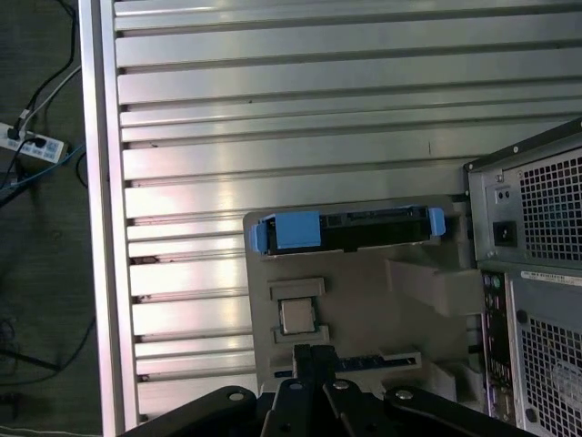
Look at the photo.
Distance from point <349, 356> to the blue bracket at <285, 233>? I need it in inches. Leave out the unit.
8.1
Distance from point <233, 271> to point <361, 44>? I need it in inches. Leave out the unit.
10.9
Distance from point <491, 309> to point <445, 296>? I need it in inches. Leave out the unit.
6.1
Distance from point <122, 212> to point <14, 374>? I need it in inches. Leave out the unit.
47.0
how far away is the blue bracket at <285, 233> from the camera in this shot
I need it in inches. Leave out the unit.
8.4
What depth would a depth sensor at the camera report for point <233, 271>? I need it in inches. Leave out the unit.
14.6
